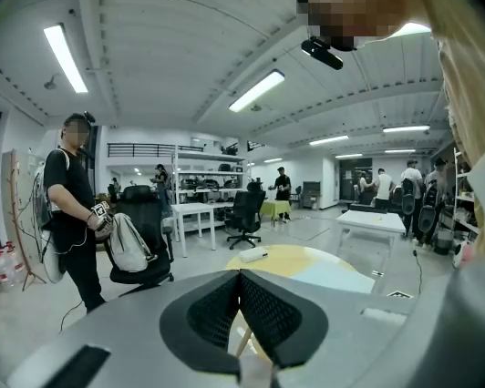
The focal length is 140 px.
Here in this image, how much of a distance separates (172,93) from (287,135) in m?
3.386

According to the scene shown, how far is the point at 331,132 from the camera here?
11.983 feet

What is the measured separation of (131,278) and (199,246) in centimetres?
151.5

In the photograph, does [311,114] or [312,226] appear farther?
[312,226]

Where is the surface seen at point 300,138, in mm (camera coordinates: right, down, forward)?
(1986, -1906, 4404)

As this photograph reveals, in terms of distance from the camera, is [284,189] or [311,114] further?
[284,189]

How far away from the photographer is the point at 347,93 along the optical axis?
1.862m

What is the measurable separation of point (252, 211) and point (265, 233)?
3.360 ft

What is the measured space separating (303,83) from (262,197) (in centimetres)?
202.4

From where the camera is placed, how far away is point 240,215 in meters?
2.181

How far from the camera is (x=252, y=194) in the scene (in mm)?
2065

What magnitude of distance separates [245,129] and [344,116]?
2608mm

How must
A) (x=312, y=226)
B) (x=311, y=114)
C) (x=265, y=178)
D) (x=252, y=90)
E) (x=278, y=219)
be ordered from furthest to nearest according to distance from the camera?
(x=265, y=178)
(x=278, y=219)
(x=312, y=226)
(x=311, y=114)
(x=252, y=90)

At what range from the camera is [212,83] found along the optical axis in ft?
6.194

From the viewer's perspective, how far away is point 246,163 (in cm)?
376.5

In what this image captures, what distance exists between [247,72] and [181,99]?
141.1cm

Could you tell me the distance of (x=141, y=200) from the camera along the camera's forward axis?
3.861ft

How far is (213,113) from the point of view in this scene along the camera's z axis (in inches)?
112.31

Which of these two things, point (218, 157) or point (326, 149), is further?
point (326, 149)

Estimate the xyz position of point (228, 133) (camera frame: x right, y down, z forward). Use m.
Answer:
(-0.390, -1.706, 3.695)

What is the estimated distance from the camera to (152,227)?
1156mm

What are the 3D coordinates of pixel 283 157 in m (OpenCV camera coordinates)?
(1.732, -1.587, 5.704)

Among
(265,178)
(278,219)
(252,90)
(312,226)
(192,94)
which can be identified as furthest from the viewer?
(265,178)
